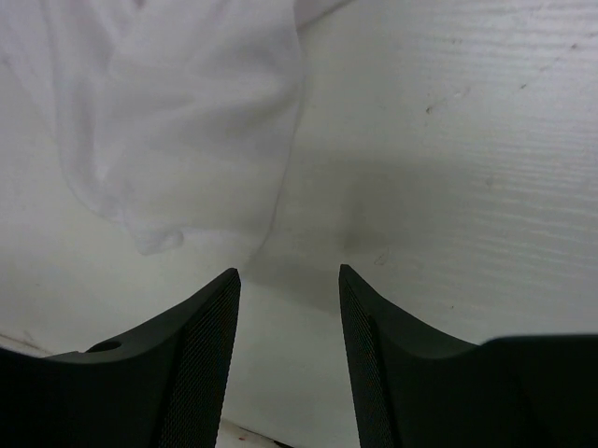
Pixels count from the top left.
Q: How much farther off is the spot at pixel 46,100 than the spot at pixel 234,178 (centimeters)?
A: 2.9
Q: How much farther off is the spot at pixel 268,396 than the spot at pixel 527,371 (centimeters)?
A: 16.3
Q: How much farther off is the spot at pixel 71,238 than the spot at pixel 292,326 (centimeters)?
A: 4.1
Q: depth of the spot at pixel 92,201
I need it in centimeters.
A: 20.5
Q: Estimate, in the real 3D scene, the distance from the spot at pixel 92,201 to the spot at pixel 268,396. I need it in centimeters.
A: 14.5
